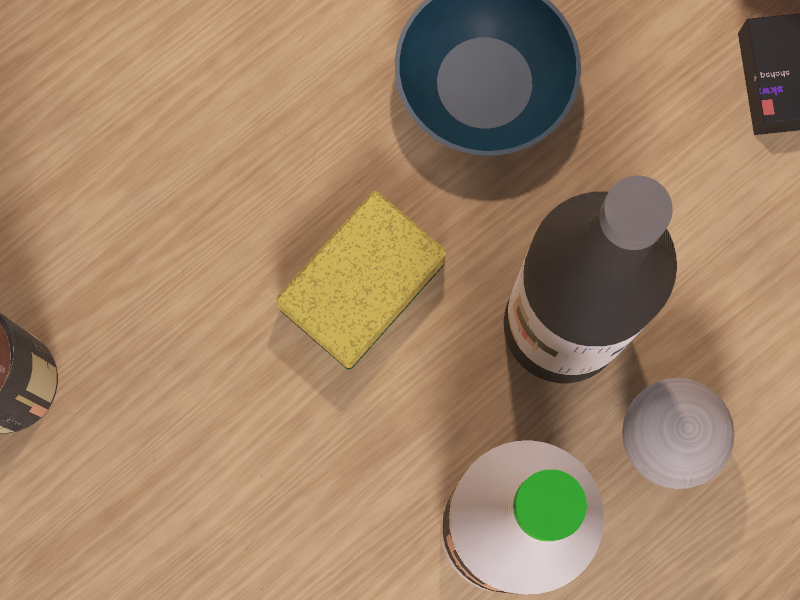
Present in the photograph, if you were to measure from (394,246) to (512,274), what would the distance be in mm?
84

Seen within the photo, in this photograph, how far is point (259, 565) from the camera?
934mm

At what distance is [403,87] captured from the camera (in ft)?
3.13

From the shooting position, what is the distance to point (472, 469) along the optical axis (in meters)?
0.76

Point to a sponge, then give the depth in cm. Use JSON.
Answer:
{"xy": [361, 280], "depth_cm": 93.2}

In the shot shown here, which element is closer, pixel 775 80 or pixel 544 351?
pixel 544 351

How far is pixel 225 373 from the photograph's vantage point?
3.137ft

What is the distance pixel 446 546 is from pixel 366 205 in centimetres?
21.6

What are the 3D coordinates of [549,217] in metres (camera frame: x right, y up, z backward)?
(0.077, 0.042, -0.779)

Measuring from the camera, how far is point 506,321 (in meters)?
0.94

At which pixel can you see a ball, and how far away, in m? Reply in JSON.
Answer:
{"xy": [678, 433], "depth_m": 0.884}

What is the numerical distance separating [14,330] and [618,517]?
0.38 m

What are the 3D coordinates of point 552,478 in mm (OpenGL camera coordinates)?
(65, -76, -645)

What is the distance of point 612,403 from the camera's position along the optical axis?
0.95 meters

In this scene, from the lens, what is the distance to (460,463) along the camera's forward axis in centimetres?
94.6

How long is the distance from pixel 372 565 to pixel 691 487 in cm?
20.0

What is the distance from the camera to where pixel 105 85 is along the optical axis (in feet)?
3.25

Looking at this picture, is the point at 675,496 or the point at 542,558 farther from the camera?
the point at 675,496
